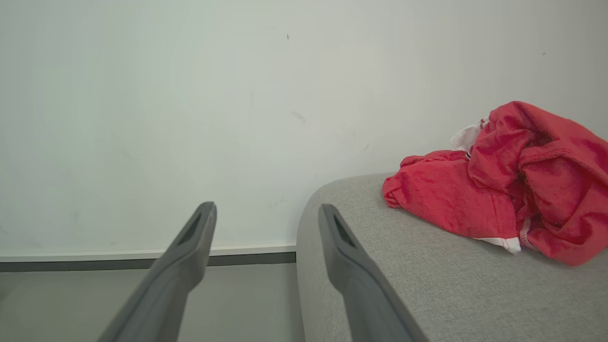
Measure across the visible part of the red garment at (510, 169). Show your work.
True size ≈ 13.9 cm
Opposite edges: (492, 236), (528, 104)
Apparent size = √((528 − 492)² + (236 − 104)²) = 137 px
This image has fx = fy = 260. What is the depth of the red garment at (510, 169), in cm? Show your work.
Depth = focal length × true size / apparent size = 260 × 13.9 / 137 = 26.4 cm
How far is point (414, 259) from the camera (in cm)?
28.2
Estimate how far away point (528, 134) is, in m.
0.26
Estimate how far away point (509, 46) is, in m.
0.54
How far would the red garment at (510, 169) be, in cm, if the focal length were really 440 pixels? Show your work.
Depth = focal length × true size / apparent size = 440 × 13.9 / 137 = 44.6 cm
